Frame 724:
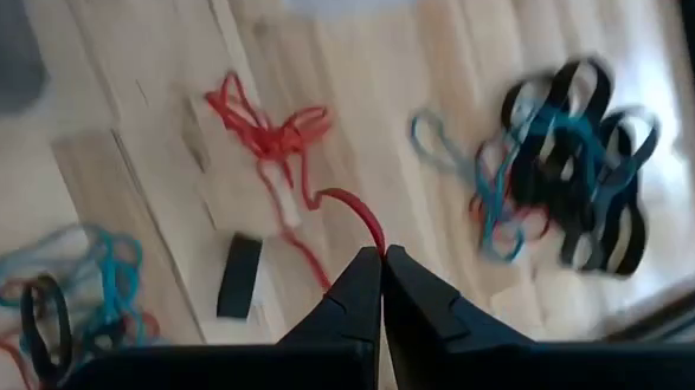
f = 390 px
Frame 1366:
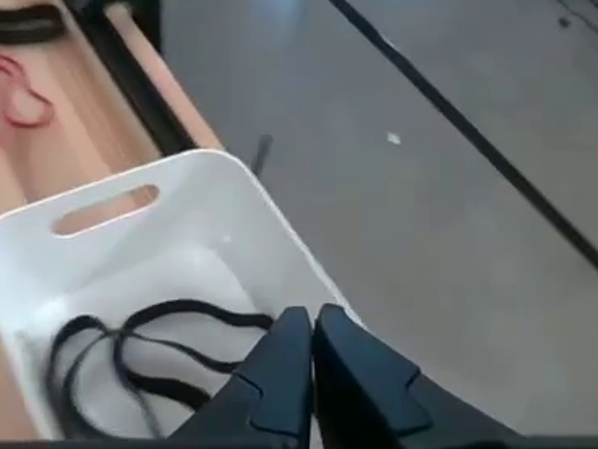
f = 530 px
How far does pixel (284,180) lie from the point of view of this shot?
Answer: 157.8 cm, roughly.
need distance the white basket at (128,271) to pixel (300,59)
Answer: About 174.8 cm.
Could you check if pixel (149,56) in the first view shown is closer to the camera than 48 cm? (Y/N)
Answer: Y
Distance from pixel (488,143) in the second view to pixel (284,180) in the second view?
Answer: It comes to 76.0 cm.
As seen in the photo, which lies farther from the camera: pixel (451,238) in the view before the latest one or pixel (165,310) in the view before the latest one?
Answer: Pixel (451,238) in the view before the latest one is further.
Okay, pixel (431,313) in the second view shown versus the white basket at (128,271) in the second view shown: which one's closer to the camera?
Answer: That's the white basket at (128,271) in the second view shown.
